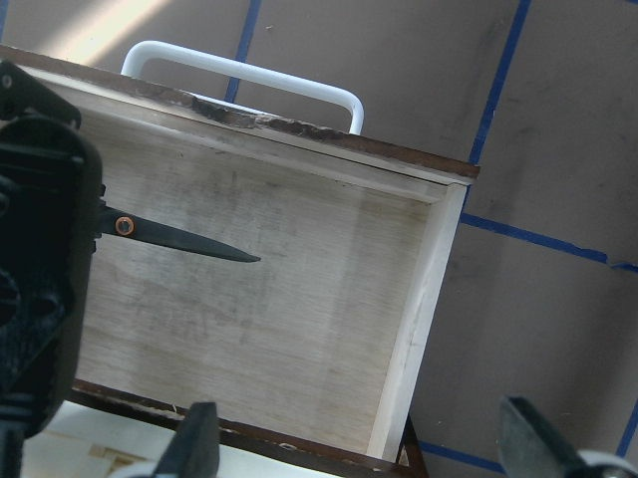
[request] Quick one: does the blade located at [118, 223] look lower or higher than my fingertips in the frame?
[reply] higher
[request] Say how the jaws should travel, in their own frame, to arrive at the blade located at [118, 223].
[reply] 11.3 cm to the left, then 5.9 cm up, then 7.3 cm forward
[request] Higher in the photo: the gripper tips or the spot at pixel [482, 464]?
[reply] the gripper tips
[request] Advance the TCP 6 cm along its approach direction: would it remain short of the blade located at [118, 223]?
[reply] yes
